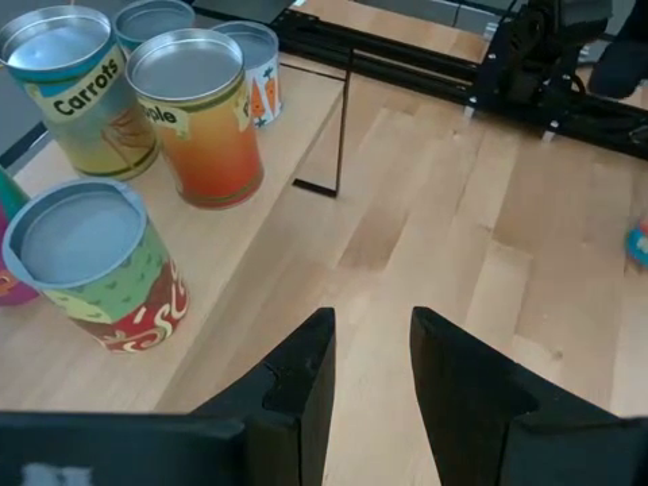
From the camera, how far is the point at [419, 366] (centimetres)? Number only. 9.6
Check if the point at [24, 46] is closer to camera than the point at [563, 273]. Yes or no? yes
Please compare the point at [299, 165] and the point at [78, 143] and say which is nearer to the camera. point at [78, 143]
